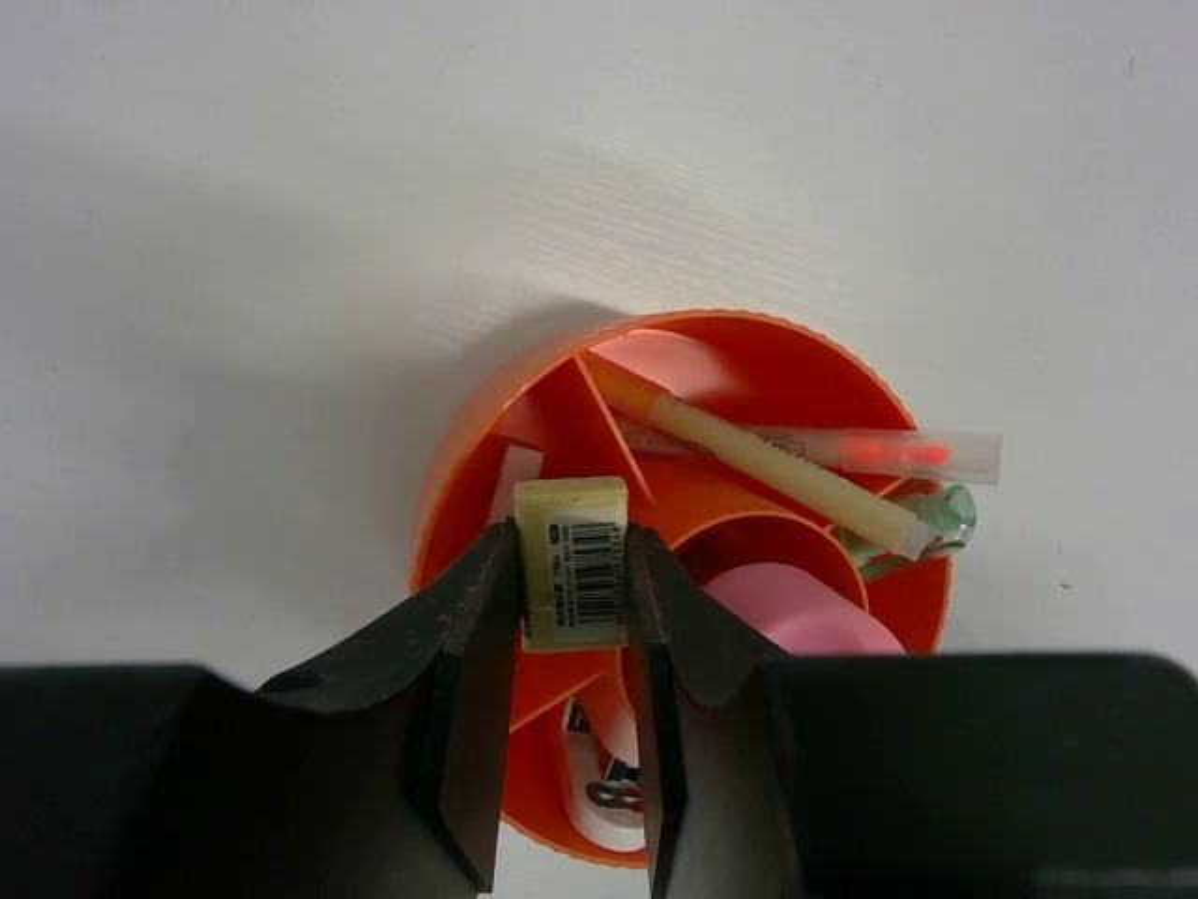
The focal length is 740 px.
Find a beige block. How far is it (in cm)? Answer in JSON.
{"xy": [571, 562], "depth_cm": 14.7}
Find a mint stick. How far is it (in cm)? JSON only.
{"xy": [933, 521], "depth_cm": 18.6}
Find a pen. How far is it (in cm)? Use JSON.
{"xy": [843, 450], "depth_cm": 19.3}
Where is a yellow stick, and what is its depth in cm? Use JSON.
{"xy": [749, 459], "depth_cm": 19.6}
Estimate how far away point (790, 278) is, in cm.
28.0
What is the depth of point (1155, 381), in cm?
33.6
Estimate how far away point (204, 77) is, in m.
0.220
